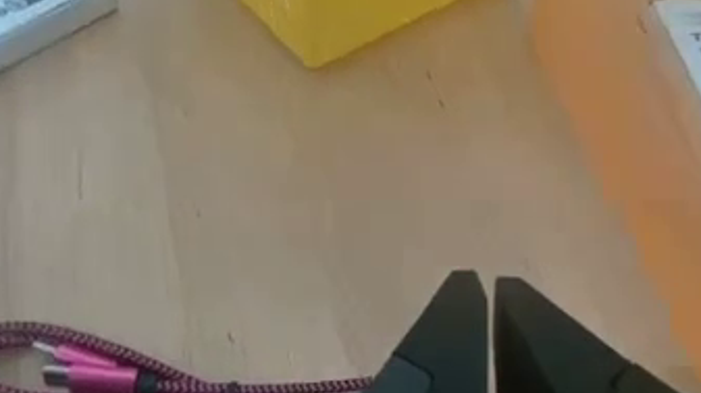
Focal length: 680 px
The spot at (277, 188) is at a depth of 25.4 centimetres.
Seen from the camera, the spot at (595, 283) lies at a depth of 24.3 centimetres.
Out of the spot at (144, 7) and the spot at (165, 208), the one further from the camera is the spot at (144, 7).
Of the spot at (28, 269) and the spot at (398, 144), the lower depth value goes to the spot at (28, 269).
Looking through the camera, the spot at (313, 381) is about 21.3 centimetres away.
